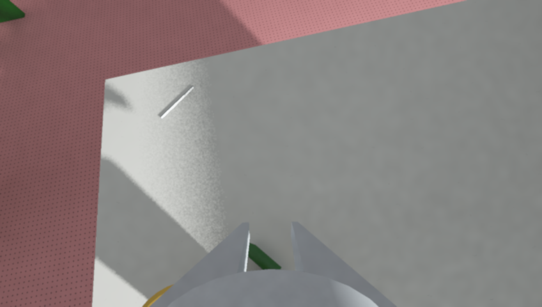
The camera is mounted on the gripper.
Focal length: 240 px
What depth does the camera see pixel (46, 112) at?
Around 1.500 meters.

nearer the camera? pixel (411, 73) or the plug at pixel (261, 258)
The plug at pixel (261, 258).

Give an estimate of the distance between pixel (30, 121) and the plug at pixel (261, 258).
Around 1.986 meters.

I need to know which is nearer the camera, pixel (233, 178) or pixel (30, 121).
Pixel (233, 178).

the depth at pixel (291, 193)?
Around 0.272 meters.

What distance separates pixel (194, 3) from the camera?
Around 1.722 meters.

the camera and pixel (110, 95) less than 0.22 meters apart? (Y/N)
N.

